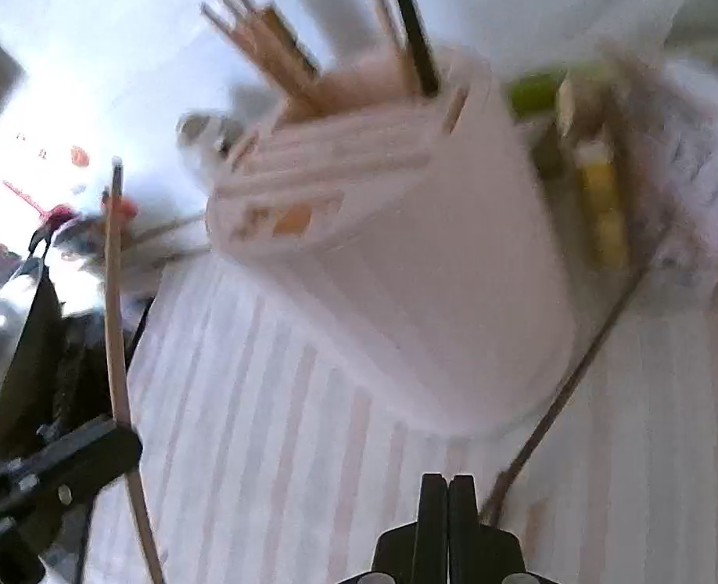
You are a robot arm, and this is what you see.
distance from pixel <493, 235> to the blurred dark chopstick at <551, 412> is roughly 15.6 cm
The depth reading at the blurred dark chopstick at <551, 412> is 28.7 cm.
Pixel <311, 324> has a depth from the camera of 21.3 cm.
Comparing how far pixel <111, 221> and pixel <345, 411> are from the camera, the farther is pixel <345, 411>.
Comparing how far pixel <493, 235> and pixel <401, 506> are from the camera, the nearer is pixel <493, 235>.
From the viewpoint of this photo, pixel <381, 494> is 31.9 cm away.
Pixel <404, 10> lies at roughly 15.2 cm from the camera.
